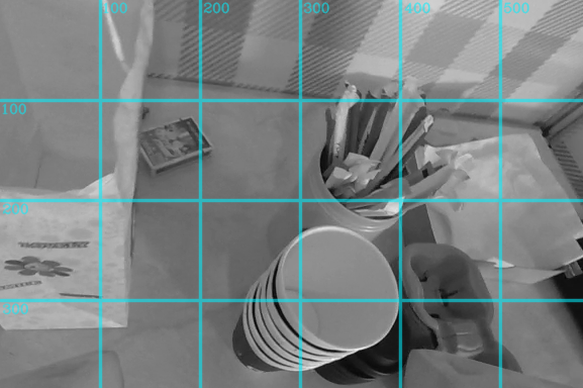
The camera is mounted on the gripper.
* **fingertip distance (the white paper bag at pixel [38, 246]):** 18.8 cm
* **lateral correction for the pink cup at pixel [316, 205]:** right
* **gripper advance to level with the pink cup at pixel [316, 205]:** 28.0 cm
